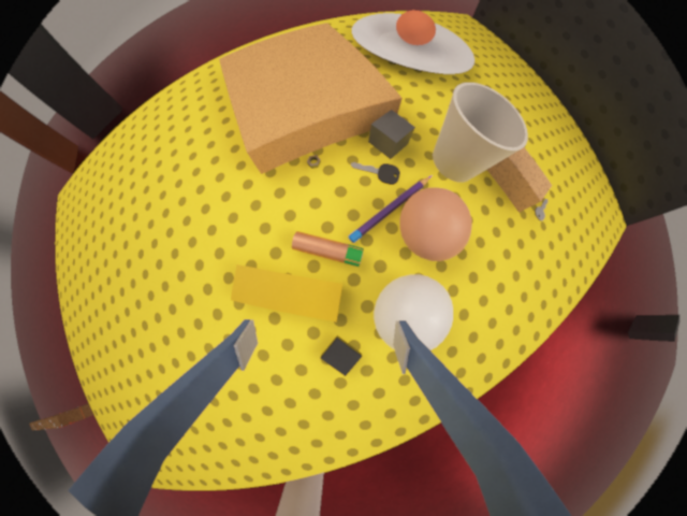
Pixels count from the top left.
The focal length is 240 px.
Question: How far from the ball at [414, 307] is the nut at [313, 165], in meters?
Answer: 0.173 meters.

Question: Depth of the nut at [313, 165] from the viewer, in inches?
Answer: 9.3 inches.

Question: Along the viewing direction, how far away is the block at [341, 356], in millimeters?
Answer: 202 millimeters.

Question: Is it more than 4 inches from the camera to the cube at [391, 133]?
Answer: Yes.

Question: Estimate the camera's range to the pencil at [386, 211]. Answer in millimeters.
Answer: 227 millimeters.

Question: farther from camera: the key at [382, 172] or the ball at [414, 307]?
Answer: The key.

